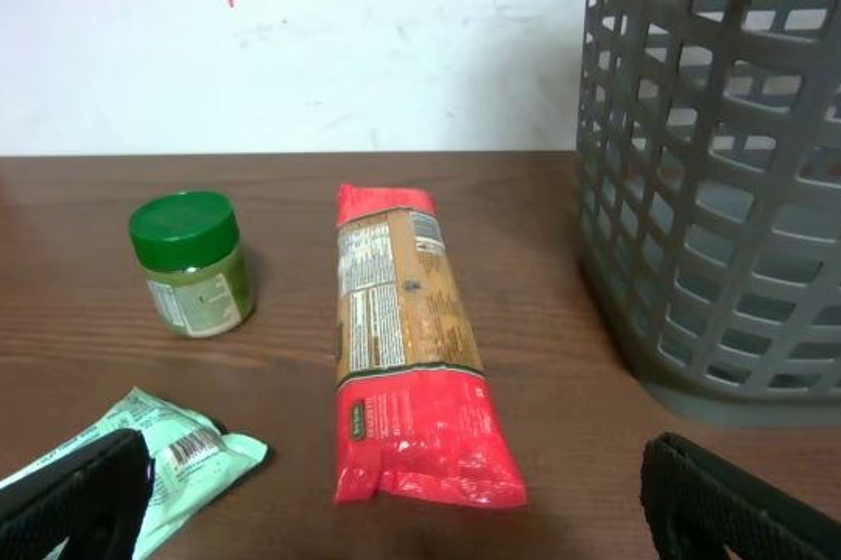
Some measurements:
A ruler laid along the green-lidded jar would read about 9.8 centimeters.
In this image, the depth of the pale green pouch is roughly 24.0 centimeters.
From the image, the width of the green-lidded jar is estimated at 6.1 centimeters.
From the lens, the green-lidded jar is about 31.6 centimeters away.
